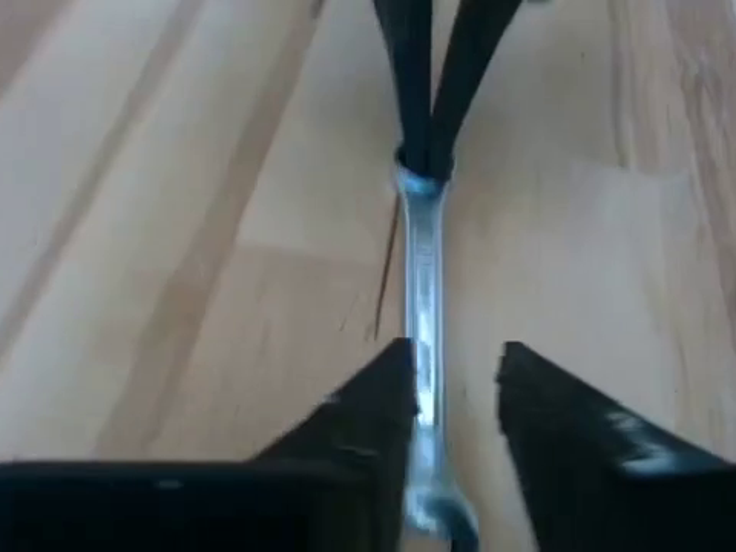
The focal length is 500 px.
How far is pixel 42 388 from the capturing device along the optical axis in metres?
0.13

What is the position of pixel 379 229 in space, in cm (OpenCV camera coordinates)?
(0.4, -1.4, 15.4)

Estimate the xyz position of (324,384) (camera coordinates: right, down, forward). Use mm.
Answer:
(-11, 28, 132)

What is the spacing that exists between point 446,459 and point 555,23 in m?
0.18

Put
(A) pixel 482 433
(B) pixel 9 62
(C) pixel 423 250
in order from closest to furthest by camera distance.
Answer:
(A) pixel 482 433, (C) pixel 423 250, (B) pixel 9 62

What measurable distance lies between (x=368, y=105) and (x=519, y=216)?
0.07 m

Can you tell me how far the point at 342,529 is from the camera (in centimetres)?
4.6

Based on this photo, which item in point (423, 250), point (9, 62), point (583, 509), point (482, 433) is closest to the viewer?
point (583, 509)

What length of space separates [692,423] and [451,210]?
9.3 centimetres

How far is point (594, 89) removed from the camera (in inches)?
7.31

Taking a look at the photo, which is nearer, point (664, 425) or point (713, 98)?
point (664, 425)

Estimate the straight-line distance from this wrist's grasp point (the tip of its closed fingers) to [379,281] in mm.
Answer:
45

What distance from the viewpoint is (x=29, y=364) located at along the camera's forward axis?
13.2 centimetres

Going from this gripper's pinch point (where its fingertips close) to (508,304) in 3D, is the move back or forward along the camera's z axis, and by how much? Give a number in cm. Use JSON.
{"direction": "forward", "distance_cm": 3.6}

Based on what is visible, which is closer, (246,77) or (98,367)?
(98,367)

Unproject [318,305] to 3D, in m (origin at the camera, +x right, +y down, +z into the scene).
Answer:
(-0.014, 0.008, 0.142)

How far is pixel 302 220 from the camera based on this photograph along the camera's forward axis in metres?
0.15

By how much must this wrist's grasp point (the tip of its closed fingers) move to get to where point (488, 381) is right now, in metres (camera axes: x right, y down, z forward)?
(0.013, 0.010, 0.026)

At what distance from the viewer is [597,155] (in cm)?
17.1

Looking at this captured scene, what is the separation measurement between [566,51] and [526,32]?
0.71 inches

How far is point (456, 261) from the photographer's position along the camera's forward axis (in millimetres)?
150

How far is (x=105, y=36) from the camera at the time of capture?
18.6cm

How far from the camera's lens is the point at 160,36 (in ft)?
0.61

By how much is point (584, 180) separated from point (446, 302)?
0.07m

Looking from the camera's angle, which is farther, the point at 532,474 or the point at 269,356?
the point at 269,356

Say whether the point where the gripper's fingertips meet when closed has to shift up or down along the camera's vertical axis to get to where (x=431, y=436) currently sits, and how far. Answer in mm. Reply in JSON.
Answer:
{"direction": "down", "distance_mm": 21}

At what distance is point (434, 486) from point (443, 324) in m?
0.04
